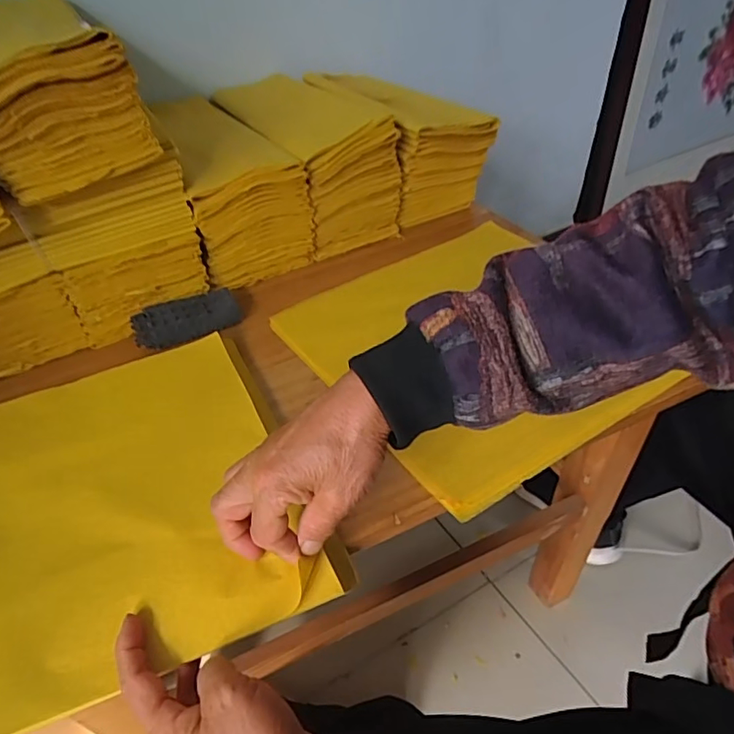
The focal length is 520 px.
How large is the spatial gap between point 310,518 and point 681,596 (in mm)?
695

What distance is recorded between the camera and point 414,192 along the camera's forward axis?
68.9 cm

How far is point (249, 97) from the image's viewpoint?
764 millimetres

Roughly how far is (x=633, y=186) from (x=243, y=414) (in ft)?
4.816

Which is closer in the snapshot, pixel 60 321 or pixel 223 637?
pixel 223 637

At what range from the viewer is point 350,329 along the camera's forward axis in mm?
539

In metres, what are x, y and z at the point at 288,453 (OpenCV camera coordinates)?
(-0.047, 0.051, 0.292)

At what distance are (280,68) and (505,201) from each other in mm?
690

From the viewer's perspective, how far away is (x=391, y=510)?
37.9 centimetres

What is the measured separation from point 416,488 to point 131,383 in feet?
0.915

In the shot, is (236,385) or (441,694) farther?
(441,694)

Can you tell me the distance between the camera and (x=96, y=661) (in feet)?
0.935

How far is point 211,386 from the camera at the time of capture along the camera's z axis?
462mm

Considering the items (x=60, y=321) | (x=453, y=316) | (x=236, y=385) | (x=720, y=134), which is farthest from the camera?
(x=720, y=134)

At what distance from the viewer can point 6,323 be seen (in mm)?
496

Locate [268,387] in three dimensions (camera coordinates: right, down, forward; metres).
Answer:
(-0.096, 0.022, 0.486)

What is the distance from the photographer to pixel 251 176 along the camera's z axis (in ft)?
1.803

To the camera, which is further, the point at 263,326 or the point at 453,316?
the point at 263,326

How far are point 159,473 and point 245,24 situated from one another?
540mm

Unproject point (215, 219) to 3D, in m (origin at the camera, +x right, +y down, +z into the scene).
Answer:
(-0.165, -0.152, 0.556)

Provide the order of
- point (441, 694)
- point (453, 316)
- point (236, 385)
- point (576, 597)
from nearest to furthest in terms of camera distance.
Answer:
point (453, 316) → point (236, 385) → point (441, 694) → point (576, 597)

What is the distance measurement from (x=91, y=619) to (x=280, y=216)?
446mm

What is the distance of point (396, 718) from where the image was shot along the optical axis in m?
0.337
